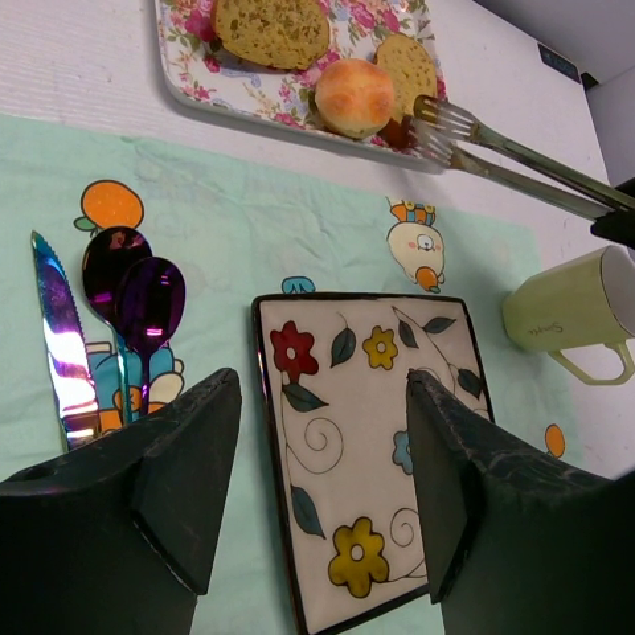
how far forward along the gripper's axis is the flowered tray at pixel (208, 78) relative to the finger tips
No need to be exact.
28 centimetres.

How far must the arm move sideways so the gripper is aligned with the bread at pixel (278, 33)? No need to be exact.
4 centimetres to the left.

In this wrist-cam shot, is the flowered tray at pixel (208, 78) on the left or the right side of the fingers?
Left.

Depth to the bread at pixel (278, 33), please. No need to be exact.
38 centimetres.

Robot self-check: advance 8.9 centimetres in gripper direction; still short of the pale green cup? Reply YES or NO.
YES.

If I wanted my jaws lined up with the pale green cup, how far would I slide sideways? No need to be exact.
21 centimetres to the right.

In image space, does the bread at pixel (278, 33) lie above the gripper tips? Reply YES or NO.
YES.

